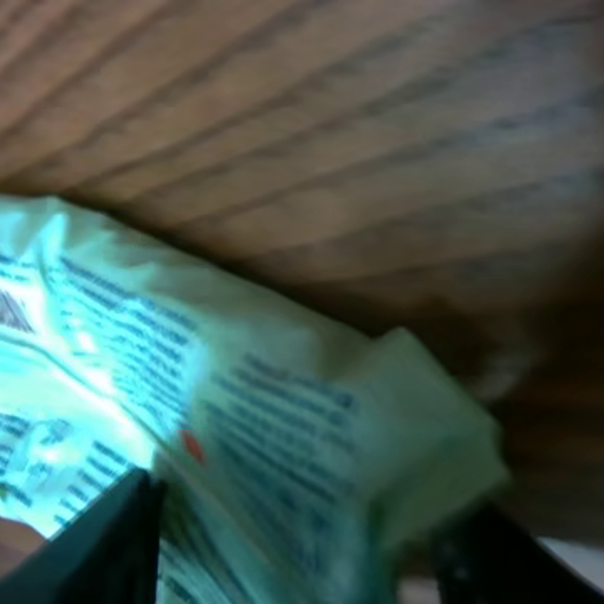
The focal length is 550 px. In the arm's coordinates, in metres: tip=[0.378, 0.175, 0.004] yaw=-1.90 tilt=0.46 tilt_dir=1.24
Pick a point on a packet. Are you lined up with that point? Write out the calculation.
Packet: at (141, 363)
Going straight down, the gripper lands at: (309, 499)
Offset right in the picture: about -0.028 m
Offset up in the picture: about 0.023 m
Picture right, in the arm's axes = (cos(yaw), sin(yaw)) = (cos(-1.90), sin(-1.90)) = (-0.323, -0.946)
Picture up, in the arm's axes = (-sin(yaw), cos(yaw)) = (0.946, -0.323)
Move = offset right * picture right + offset up * picture up = -0.028 * (-0.323, -0.946) + 0.023 * (0.946, -0.323) = (0.031, 0.019) m
New position = tip + move = (0.378, 0.175) + (0.031, 0.019) = (0.409, 0.194) m
Length of the move = sqrt(0.031^2 + 0.019^2) = 0.036 m
Lined up (within 0.02 m)? 0.036 >= 0.02, so no
